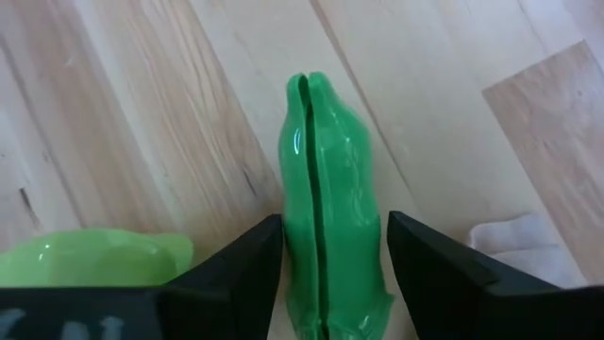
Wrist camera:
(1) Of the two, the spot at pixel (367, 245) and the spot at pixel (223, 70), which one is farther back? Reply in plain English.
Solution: Comparing the spot at pixel (367, 245) with the spot at pixel (223, 70), the object at greater depth is the spot at pixel (223, 70).
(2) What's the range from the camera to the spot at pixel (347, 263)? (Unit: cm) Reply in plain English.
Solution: The camera sees the spot at pixel (347, 263) at a depth of 9.1 cm.
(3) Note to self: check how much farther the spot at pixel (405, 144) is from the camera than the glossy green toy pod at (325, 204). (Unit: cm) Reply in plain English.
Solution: The difference in camera distance, the spot at pixel (405, 144) minus the glossy green toy pod at (325, 204), is 2.7 cm.
